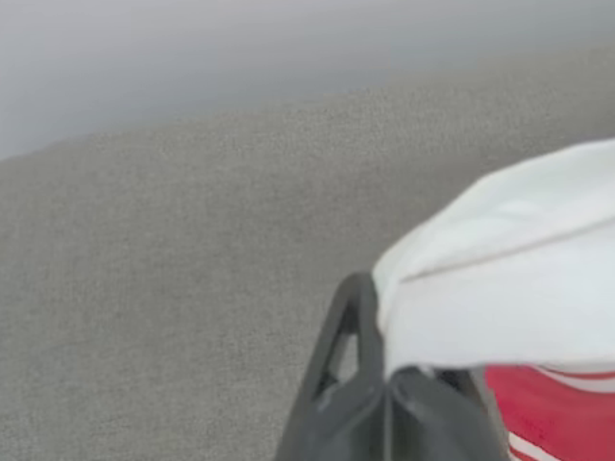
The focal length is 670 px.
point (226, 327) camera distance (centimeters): 39
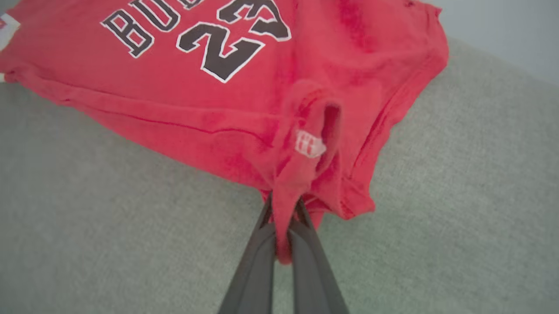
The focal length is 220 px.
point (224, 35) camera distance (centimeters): 17
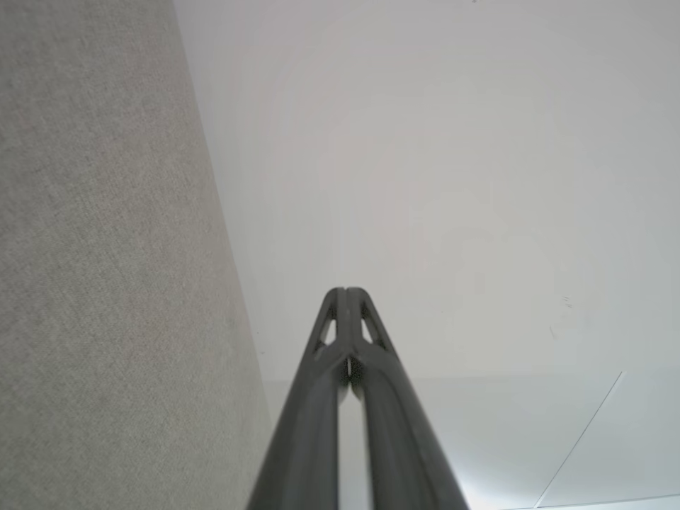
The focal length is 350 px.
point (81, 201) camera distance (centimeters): 18
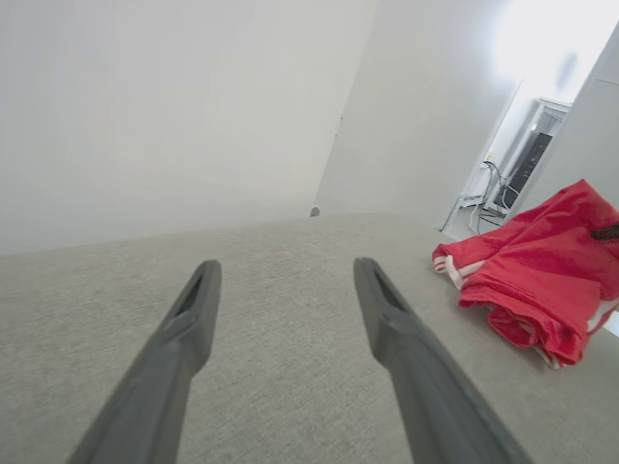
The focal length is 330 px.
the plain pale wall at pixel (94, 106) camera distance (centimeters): 35
